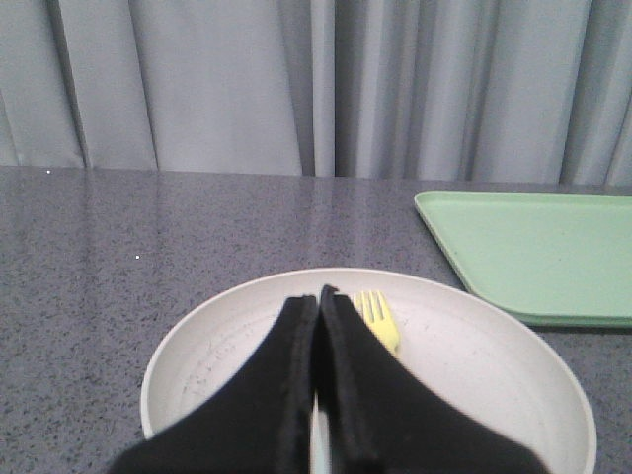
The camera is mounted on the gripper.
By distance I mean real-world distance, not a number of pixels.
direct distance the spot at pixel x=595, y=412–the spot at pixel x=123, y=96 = 0.591 meters
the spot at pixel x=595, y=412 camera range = 0.251 meters
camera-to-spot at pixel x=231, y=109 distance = 0.635 meters
